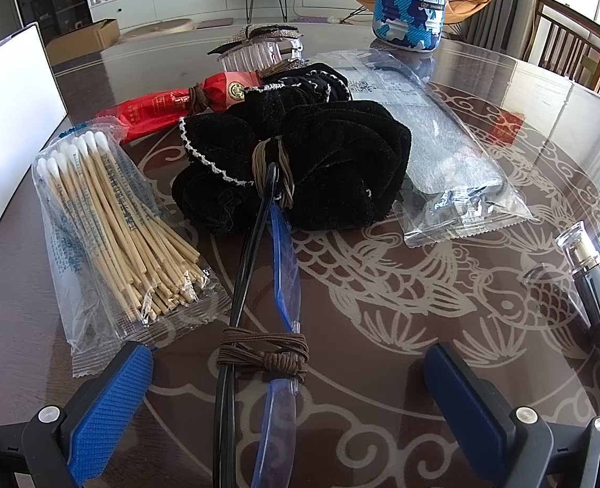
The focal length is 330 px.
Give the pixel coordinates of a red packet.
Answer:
(172, 105)

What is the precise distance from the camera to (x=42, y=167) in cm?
12.8

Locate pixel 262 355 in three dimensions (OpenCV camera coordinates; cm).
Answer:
(-1.2, 3.5, 9.7)

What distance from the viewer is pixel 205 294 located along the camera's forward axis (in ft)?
0.398

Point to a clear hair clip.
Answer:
[259,47]

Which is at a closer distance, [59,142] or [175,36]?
[59,142]

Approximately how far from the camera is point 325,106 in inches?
4.58

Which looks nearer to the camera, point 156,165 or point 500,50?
point 156,165

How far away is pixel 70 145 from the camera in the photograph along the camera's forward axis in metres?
0.136

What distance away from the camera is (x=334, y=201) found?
0.409 ft

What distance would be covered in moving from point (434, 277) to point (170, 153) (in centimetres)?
15.8

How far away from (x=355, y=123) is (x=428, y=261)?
2.64 inches

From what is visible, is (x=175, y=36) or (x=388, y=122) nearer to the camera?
(x=388, y=122)

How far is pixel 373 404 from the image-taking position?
0.322 ft

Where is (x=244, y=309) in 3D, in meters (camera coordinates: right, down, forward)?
(-0.021, 0.025, 0.119)

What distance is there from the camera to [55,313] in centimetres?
11.1

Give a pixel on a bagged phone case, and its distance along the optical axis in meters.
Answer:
[446, 155], 0.164 meters

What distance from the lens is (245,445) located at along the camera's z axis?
0.089 metres

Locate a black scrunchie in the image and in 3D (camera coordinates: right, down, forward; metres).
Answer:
(309, 165), at (0.003, -0.028, 0.114)

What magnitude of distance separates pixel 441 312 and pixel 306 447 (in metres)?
0.073

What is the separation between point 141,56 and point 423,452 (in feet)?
1.400
